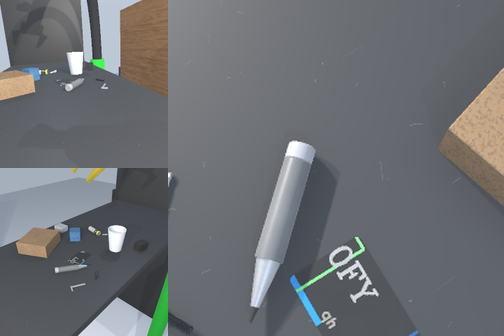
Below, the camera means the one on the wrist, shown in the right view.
1. In the actual world, the bolt near column 168, row 318 is how far from the card near column 357, row 314?
4.7 inches
2. camera to point column 432, row 138 distance pls
17.0 inches
3. Compute the depth of the marker near column 280, row 219 in camera coordinates.
15.8 inches
4. what depth is the card near column 357, row 314 at
15.9 inches
5. Tell me the distance between the camera and point column 392, row 171.
16.8 inches
6. Range to the bolt near column 168, row 318?
15.7 inches
7. Check whether the distance from the camera to point column 311, row 112 exceeds 30 inches. Reply YES or NO.
NO
